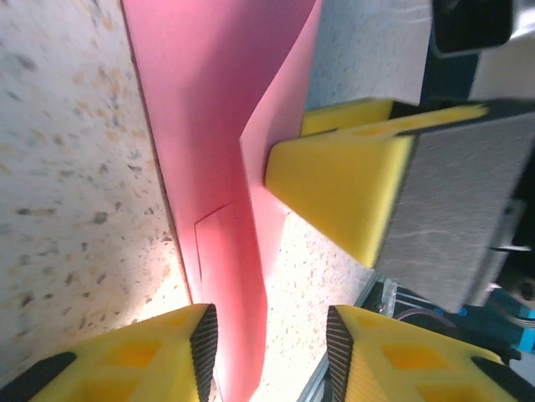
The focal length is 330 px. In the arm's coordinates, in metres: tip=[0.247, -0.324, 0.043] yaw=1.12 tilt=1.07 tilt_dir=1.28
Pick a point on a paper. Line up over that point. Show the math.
Paper: at (208, 125)
Spot straight below the gripper: (178, 284)
Gap right in the picture ≈ 0.018 m
Gap up in the picture ≈ 0.052 m
Picture right, in the arm's axes = (cos(yaw), sin(yaw)) = (cos(1.12), sin(1.12)) = (0.436, 0.900)
Picture up, in the arm's axes = (-sin(yaw), cos(yaw)) = (-0.900, 0.436)
Move = gap right × picture right + gap up × picture up = 0.018 × (0.436, 0.900) + 0.052 × (-0.900, 0.436) = (-0.039, 0.039) m
Goal = tip + move = (0.247, -0.324) + (-0.039, 0.039) = (0.208, -0.285) m
Length of the move = √((-0.039)² + 0.039²) = 0.055 m
Lined up before moving (within 0.02 m)? 0.055 ≥ 0.02, so no
